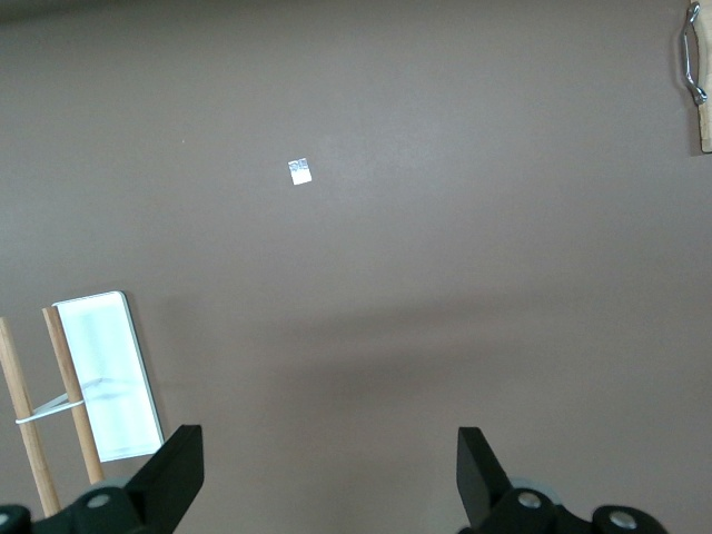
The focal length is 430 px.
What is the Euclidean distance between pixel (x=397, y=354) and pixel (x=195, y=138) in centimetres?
39.3 centimeters
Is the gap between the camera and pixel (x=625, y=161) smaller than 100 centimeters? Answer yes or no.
yes
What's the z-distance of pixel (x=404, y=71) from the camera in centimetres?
54.1 centimeters
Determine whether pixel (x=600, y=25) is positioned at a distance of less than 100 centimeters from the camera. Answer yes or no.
yes
